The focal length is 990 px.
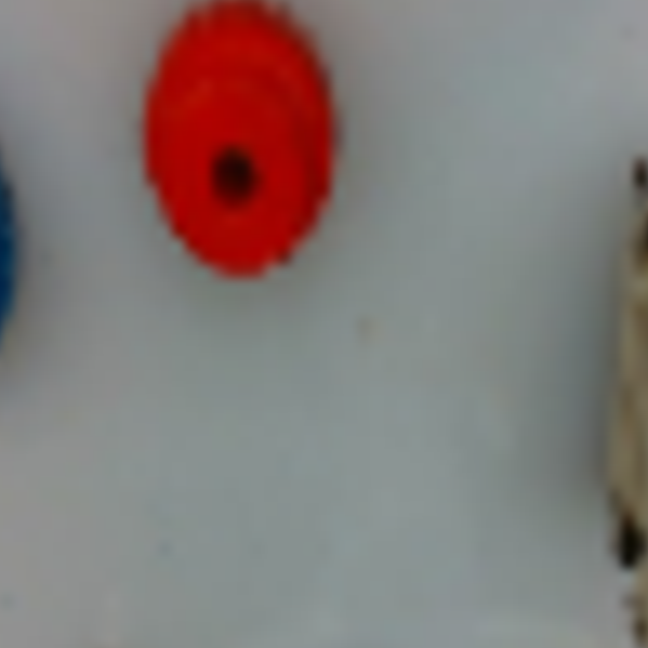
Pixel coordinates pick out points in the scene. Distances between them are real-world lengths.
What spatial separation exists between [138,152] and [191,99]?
0.03 m

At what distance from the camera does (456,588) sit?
30.3cm

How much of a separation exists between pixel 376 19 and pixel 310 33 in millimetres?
18

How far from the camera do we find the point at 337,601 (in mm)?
310

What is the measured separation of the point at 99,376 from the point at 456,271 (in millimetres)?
110

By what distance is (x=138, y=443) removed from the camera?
0.30 m

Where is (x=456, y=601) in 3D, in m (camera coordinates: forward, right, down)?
(0.304, 0.042, 0.088)

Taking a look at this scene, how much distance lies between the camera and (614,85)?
25.0cm

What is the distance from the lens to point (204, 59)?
0.25 m

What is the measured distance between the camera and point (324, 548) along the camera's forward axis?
305 millimetres

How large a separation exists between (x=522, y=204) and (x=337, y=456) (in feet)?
0.30

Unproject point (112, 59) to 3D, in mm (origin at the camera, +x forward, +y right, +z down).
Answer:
(265, -58, -73)

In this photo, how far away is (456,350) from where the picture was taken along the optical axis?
0.28 meters

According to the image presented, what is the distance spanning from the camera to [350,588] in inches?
12.13

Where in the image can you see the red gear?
(231, 112)
